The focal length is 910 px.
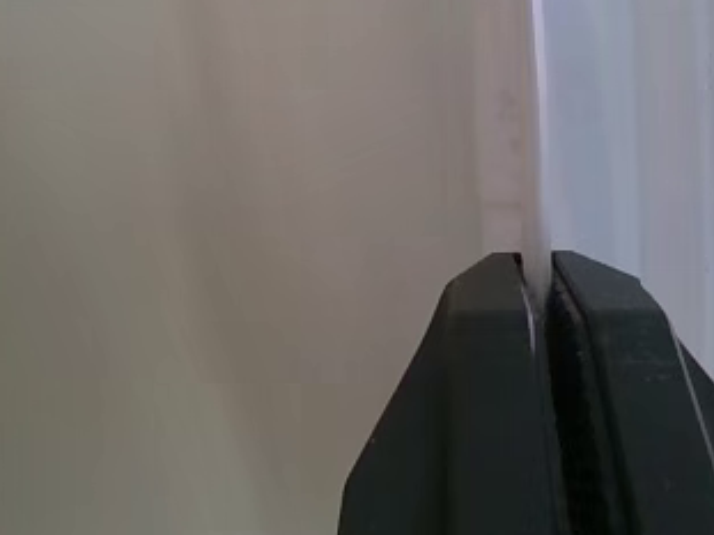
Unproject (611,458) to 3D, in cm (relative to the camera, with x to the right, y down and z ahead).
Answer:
(1.8, 1.3, 6.3)

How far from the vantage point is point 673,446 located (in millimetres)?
63

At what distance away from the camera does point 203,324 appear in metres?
0.149

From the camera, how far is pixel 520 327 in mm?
75

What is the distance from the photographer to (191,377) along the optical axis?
145 millimetres

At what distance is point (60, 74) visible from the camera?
0.443 ft

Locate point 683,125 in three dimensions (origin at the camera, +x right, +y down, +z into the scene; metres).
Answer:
(0.066, -0.029, 0.175)

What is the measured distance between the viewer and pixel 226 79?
6.39 inches

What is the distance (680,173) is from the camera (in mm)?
177

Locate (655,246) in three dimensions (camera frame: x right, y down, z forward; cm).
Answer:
(6.0, -0.4, 17.8)

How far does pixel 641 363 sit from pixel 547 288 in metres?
0.017

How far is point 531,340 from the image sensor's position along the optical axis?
0.073m

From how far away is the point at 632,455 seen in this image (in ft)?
0.205

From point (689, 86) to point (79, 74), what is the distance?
11.4cm

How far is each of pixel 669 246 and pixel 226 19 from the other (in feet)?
0.319
